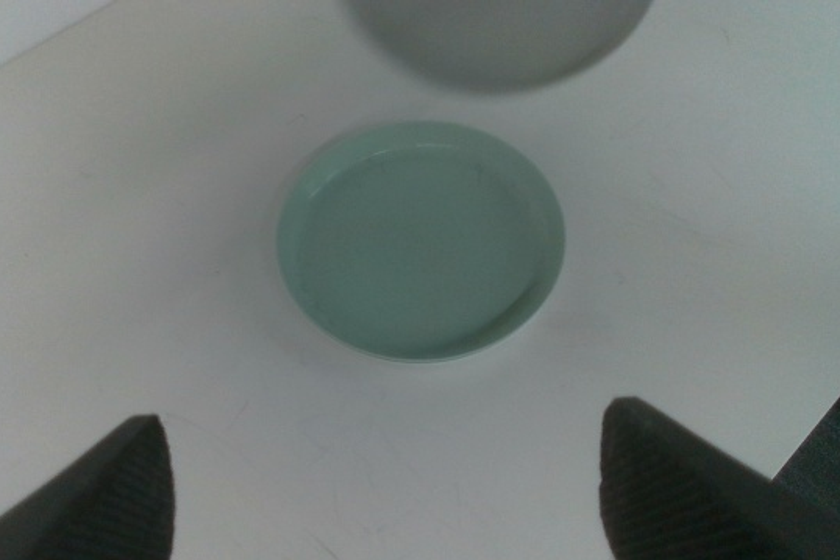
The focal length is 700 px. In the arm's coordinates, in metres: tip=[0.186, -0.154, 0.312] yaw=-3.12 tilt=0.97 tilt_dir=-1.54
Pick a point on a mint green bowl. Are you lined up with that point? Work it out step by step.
Mint green bowl: at (422, 223)
Going straight down, the gripper lands: below the image
Error right in the image ≈ 0.028 m
Error up in the image ≈ 0.263 m
Image right, in the arm's axes = (cos(yaw), sin(yaw)) = (cos(-3.12), sin(-3.12)) = (-1.000, -0.022)
Image up, in the arm's axes = (-sin(yaw), cos(yaw)) = (0.022, -1.000)
Move = error right × image right + error up × image up = 0.028 × (-1.000, -0.022) + 0.263 × (0.022, -1.000) = (-0.022, -0.264) m
Goal = tip + move = (0.186, -0.154) + (-0.022, -0.264) = (0.164, -0.418) m
Length of the move = √((-0.022)² + (-0.264)²) = 0.265 m
Lined up (within 0.02 m)? 0.265 ≥ 0.02, so no
